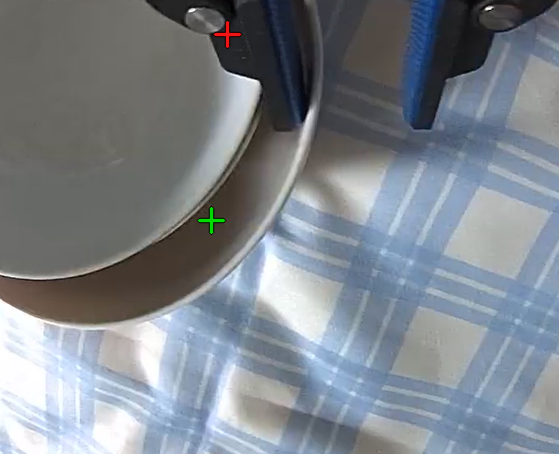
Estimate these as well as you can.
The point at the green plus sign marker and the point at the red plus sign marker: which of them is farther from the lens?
The point at the green plus sign marker

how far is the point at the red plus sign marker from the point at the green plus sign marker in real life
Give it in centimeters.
5.8 centimetres

